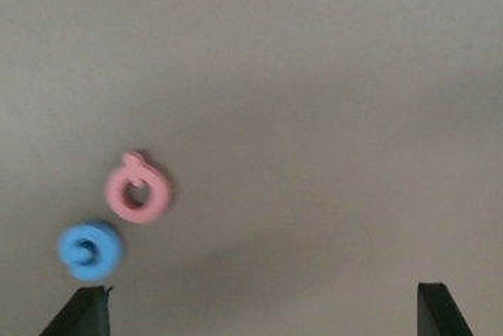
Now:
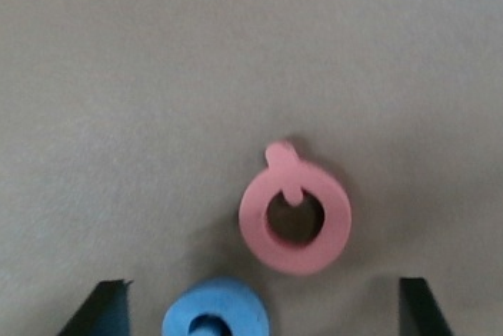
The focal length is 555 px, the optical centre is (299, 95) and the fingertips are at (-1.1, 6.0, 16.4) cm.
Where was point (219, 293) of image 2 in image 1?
[92, 230]
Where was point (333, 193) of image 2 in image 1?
[161, 183]
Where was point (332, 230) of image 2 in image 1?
[156, 202]
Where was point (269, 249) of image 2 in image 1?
[121, 209]
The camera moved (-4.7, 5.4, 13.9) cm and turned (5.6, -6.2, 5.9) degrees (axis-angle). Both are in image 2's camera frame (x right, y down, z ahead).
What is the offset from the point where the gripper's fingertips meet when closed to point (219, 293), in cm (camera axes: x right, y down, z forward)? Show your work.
Same point in image 1: (92, 230)
Lens distortion: small
With the camera's turn undone = (92, 230) rotated by (-5.6, 6.2, -5.9) degrees = (170, 301)
Parallax in x = 170 - 219 = -49 px
Pixels from centre = 170 - 299 = -129 px
Depth = (focal length * move right - pixels from centre * move ahead) / parallax = (555 * (-4.7) - (-129) * 13.9) / (-49) = (-2608.5 - (-1793.1)) / (-49) = -815.4 / (-49) = 16.6 cm
Right of the camera = (x - centre x) * depth / focal length = (219 - 299) * 16.6 / 555 = -2.4 cm
Down from the camera = (y - centre y) * depth / focal length = (293 - 95) * 16.6 / 555 = 5.9 cm
From the fingertips = (right, down, depth) - fingertips = (-2.4, 5.9, 16.6) - (-1.1, 6.0, 16.4) = (-1.3, -0.1, 0.2) cm
Between the fingers? yes
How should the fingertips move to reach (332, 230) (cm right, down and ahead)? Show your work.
Same point in image 1: (156, 202)
Lens distortion: small
With the camera's turn undone = (156, 202) rotated by (-5.6, 6.2, -5.9) degrees = (230, 268)
Parallax in x = 230 - 332 = -102 px
Pixels from centre = 230 - 299 = -69 px
Depth = (focal length * move right - pixels from centre * move ahead) / parallax = (555 * (-4.7) - (-69) * 13.9) / (-102) = (-2608.5 - (-959.1)) / (-102) = -1649.4 / (-102) = 16.2 cm
Right of the camera = (x - centre x) * depth / focal length = (332 - 299) * 16.2 / 555 = 1.0 cm
Down from the camera = (y - centre y) * depth / focal length = (230 - 95) * 16.2 / 555 = 3.9 cm
From the fingertips = (right, down, depth) - fingertips = (1.0, 3.9, 16.2) - (-1.1, 6.0, 16.4) = (2.1, -2.1, -0.2) cm
Between the fingers? no
